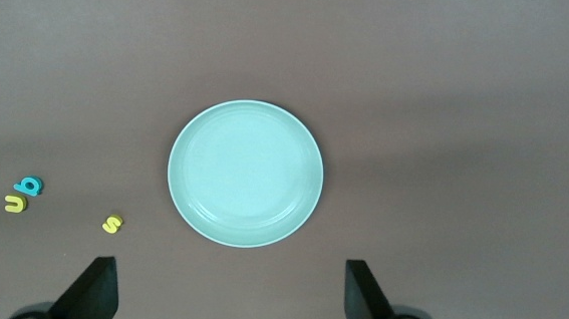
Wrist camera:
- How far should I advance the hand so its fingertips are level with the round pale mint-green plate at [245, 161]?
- Approximately 13.7 inches.
